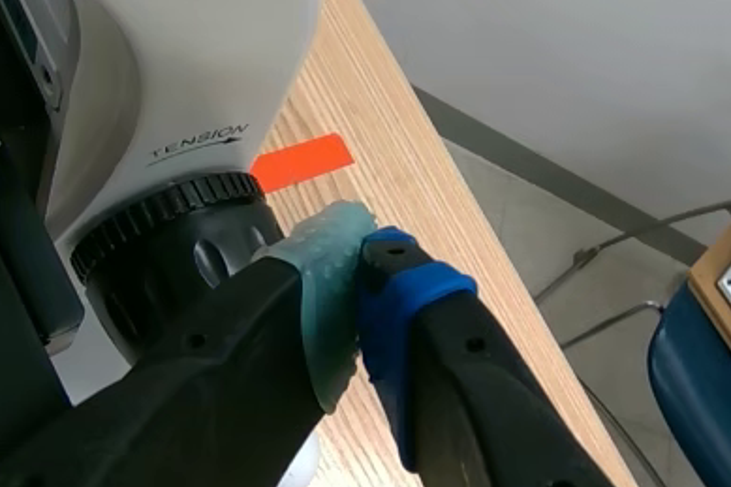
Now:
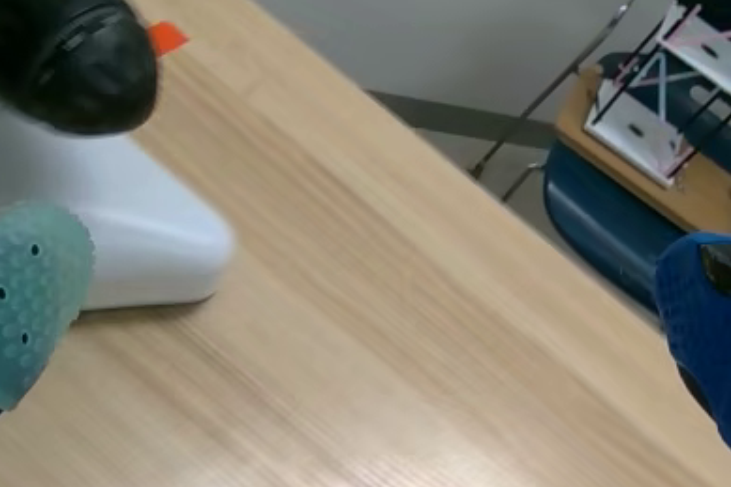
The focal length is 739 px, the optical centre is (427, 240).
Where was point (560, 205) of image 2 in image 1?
[664, 358]
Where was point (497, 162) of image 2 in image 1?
[613, 256]
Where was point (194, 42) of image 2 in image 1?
[355, 162]
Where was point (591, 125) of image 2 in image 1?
[726, 283]
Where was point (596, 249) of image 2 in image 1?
[684, 418]
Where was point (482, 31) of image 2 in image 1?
[649, 127]
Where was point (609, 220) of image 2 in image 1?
[709, 392]
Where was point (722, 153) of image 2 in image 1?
out of view
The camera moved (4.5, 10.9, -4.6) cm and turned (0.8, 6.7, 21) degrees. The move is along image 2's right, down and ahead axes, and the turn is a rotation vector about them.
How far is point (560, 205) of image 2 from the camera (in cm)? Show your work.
In image 1: (664, 358)
Lens distortion: small
With the camera's turn undone = (664, 358) rotated by (-0.8, -6.7, -21) degrees = (601, 290)
Parallax in y = 290 - 205 = 85 px
Pixels from centre = 290 - 240 = 50 px
Depth = (focal length × move down - pixels from centre × move ahead) / parallax = (739 × 10.9 - 50 × (-4.6)) / 85 = (8055.1 - (-230)) / 85 = 8285.1 / 85 = 97.5 cm
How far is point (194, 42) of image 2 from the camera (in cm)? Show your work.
In image 1: (355, 162)
Lens distortion: small
With the camera's turn undone = (355, 162) rotated by (-0.8, -6.7, -21) degrees = (246, 218)
Parallax in y = 218 - 42 = 176 px
Pixels from centre = 218 - 240 = -22 px
Depth = (focal length × move down - pixels from centre × move ahead) / parallax = (739 × 10.9 - (-22) × (-4.6)) / 176 = (8055.1 - 101.2) / 176 = 7953.9 / 176 = 45.2 cm
